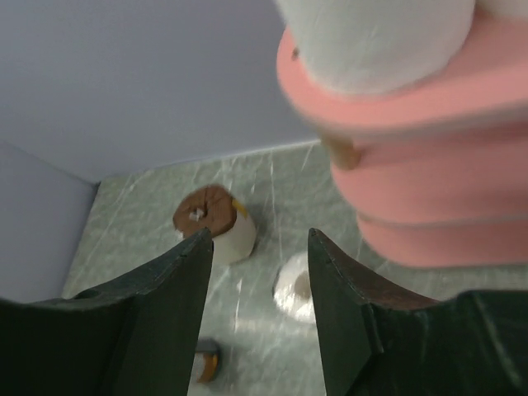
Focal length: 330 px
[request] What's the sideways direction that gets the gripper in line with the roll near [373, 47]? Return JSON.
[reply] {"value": "right"}
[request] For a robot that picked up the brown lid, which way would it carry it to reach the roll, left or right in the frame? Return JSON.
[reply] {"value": "right"}
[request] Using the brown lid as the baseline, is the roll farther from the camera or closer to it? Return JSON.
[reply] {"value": "closer"}
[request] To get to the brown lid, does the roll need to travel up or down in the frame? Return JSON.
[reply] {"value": "down"}
